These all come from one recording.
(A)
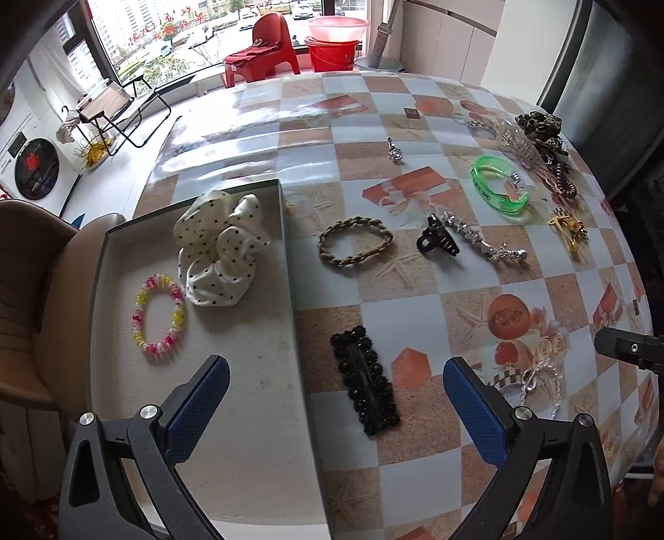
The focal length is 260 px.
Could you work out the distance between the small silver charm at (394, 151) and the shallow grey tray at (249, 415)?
0.297 meters
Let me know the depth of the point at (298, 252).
0.218 meters
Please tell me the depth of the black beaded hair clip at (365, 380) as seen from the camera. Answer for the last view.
0.172 meters
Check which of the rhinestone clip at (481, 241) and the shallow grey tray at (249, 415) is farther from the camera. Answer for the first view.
the rhinestone clip
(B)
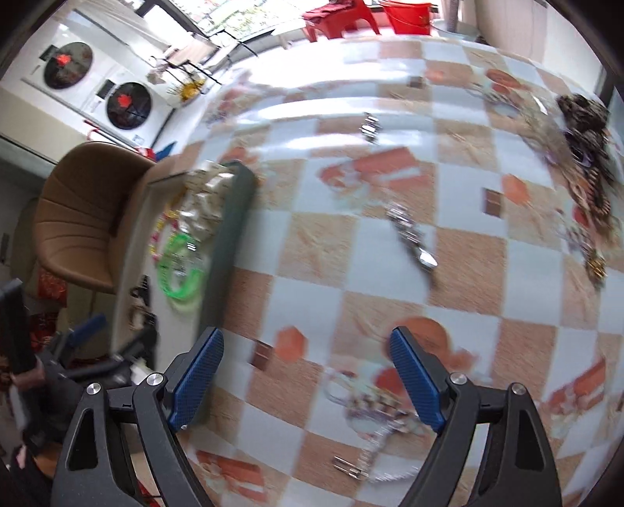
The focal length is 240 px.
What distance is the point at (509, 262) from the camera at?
0.141 meters
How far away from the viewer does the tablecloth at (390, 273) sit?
0.180 meters
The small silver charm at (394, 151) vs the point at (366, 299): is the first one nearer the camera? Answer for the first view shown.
no
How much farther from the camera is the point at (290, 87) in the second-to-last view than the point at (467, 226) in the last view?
0.156 meters
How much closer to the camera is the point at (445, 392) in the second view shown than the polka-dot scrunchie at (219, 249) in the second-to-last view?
0.117 meters
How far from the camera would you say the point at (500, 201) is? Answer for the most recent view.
0.151 meters
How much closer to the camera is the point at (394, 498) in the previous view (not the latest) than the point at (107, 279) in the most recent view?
0.482 meters
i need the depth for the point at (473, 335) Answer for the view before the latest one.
0.187 meters
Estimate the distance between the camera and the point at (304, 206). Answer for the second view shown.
0.226 meters
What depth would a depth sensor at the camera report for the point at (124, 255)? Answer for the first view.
0.214 meters
